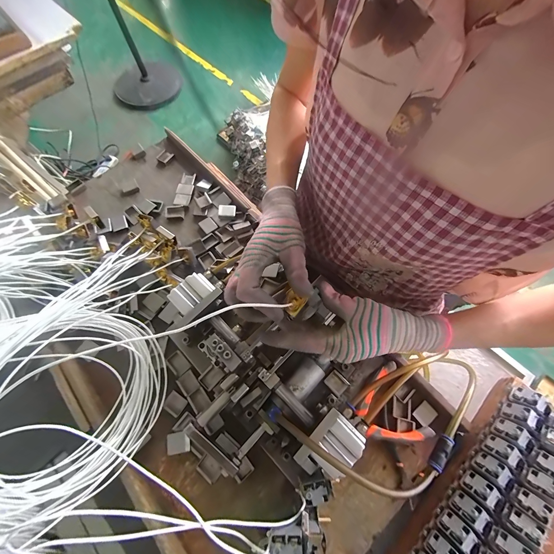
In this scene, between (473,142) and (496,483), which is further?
(496,483)

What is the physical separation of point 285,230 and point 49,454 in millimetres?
475

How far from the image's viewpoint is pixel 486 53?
15.0 centimetres

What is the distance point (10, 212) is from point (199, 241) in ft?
0.928

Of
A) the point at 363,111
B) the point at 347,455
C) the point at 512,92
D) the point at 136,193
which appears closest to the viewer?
the point at 512,92

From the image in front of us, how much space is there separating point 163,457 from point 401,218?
43.1 cm

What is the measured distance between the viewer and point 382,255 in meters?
0.266

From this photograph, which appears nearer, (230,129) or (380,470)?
(380,470)

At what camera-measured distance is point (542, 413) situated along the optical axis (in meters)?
0.347

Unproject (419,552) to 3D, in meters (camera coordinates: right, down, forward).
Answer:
(0.171, 0.330, 0.310)

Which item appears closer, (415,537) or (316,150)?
(316,150)

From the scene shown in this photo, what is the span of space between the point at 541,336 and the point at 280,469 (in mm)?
351

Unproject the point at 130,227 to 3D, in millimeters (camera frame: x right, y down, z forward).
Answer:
(-286, -97, 507)

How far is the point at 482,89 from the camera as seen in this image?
159 millimetres

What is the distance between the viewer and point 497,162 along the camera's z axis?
0.549 feet

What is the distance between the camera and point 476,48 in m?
0.151

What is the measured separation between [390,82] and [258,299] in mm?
208

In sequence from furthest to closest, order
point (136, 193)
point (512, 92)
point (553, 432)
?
1. point (136, 193)
2. point (553, 432)
3. point (512, 92)

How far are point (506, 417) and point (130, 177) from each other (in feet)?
2.525

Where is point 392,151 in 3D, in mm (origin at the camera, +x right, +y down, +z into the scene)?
(94, -102, 209)

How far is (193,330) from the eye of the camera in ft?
1.322

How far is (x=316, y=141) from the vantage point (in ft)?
0.878

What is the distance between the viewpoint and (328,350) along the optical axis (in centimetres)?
26.7
